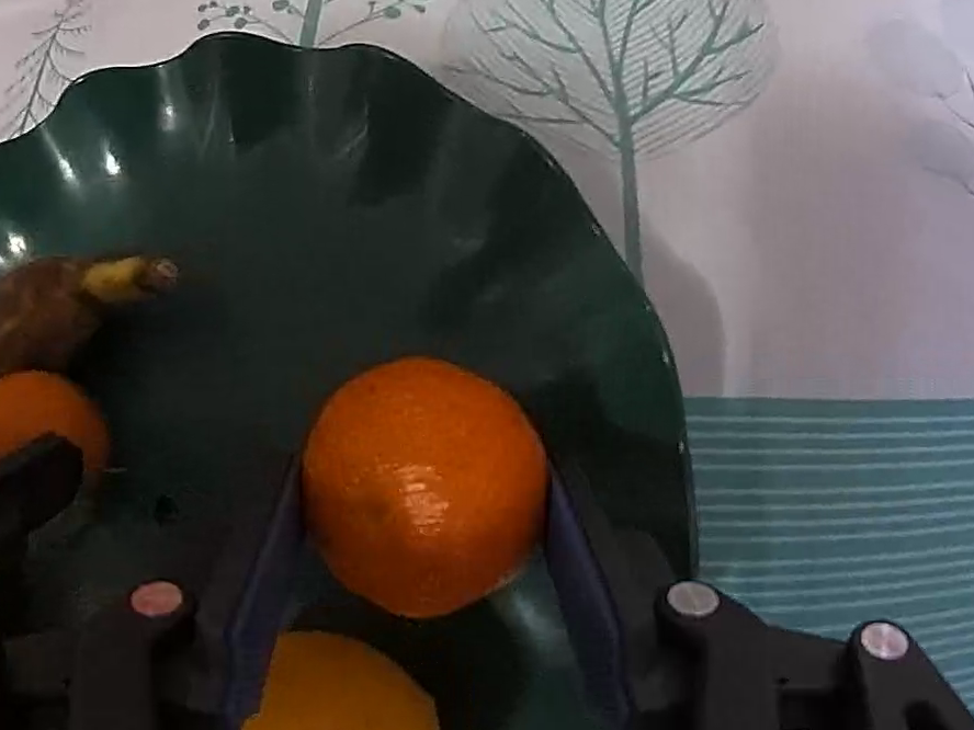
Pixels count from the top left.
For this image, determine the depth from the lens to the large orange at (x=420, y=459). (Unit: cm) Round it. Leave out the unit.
10
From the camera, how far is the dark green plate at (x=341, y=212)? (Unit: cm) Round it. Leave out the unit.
16
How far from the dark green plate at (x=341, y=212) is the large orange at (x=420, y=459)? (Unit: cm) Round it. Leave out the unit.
8
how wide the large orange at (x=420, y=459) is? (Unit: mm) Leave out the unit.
43
